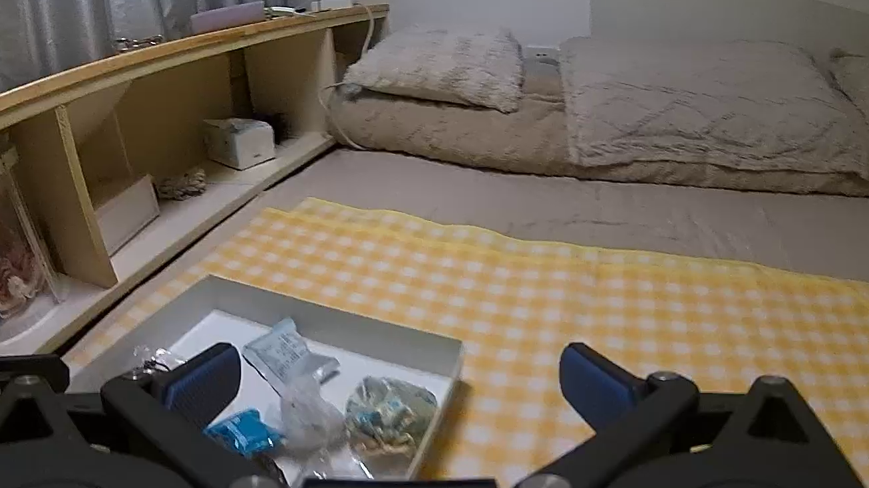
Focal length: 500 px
**Question:** is the yellow checked cloth at (720, 322) closer to the camera than the box at (235, 142) or farther? one word please
**Answer:** closer

**Question:** Imagine someone sliding the yellow checked cloth at (720, 322) over to the box at (235, 142). Right or left, in the image?
**Answer:** left

**Question:** The gripper's maximum opening is 50 mm. Is the box at (235, 142) narrow enough to go between the fingers?
**Answer:** No

**Question:** Should the box at (235, 142) go down or up in the frame in order to reach the yellow checked cloth at (720, 322)?
**Answer:** down

